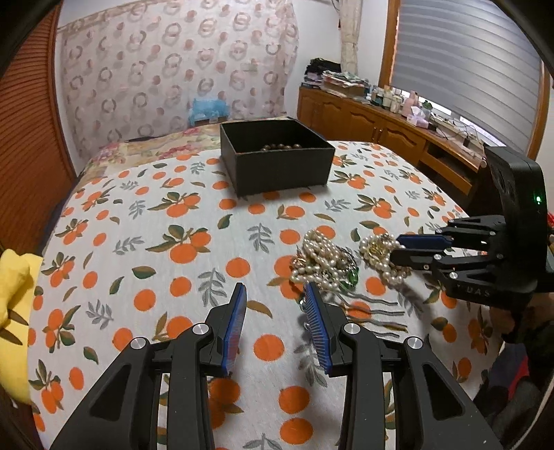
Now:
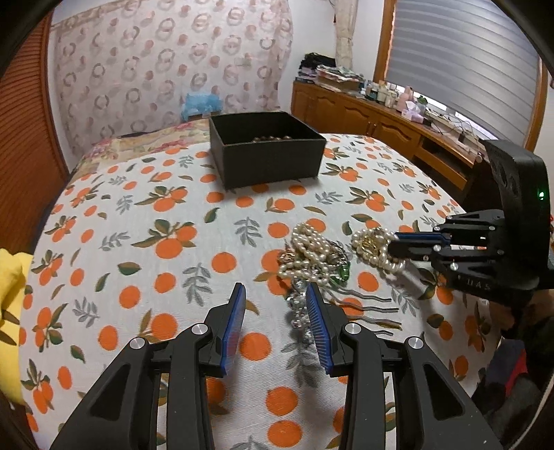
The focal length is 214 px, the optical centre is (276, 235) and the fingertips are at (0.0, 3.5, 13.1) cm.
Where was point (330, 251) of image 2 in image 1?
[339, 256]
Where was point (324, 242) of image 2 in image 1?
[334, 249]
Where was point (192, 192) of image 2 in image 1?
[205, 198]
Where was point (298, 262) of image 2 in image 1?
[309, 267]
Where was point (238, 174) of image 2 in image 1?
[250, 182]
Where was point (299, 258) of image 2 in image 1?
[310, 264]
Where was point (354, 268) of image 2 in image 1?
[362, 274]
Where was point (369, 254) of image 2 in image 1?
[376, 260]
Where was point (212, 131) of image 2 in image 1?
[224, 139]
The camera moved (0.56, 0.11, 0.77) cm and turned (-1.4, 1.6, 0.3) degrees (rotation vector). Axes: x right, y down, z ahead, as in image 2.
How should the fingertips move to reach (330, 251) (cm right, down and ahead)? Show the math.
Match in image 1: (339, 256)
Lens distortion: small
Corrected for the turn = (339, 256) rotated by (1.4, -1.6, -0.3) degrees = (333, 250)
Disparity in x = 333 - 330 = 3 px, too small to triangulate
Depth by eye ≈ 18.0 cm
Right of the camera = (x - centre x) * depth / focal length = (330 - 276) * 18.0 / 214 = 4.5 cm
Down from the camera = (y - centre y) * depth / focal length = (251 - 235) * 18.0 / 214 = 1.3 cm
From the fingertips = (right, down, depth) - fingertips = (4.5, 1.3, 18.0) - (0.0, 3.5, 13.1) = (4.5, -2.2, 4.9) cm
Between the fingers? no
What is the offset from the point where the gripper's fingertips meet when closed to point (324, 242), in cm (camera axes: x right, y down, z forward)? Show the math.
Match in image 1: (334, 249)
Lens distortion: small
Corrected for the turn = (334, 249) rotated by (1.4, -1.6, -0.3) degrees = (328, 243)
Disparity in x = 328 - 324 = 4 px, too small to triangulate
Depth by eye ≈ 18.8 cm
Right of the camera = (x - centre x) * depth / focal length = (324 - 276) * 18.8 / 214 = 4.2 cm
Down from the camera = (y - centre y) * depth / focal length = (242 - 235) * 18.8 / 214 = 0.6 cm
From the fingertips = (right, down, depth) - fingertips = (4.2, 0.6, 18.8) - (0.0, 3.5, 13.1) = (4.2, -2.9, 5.7) cm
Between the fingers? no
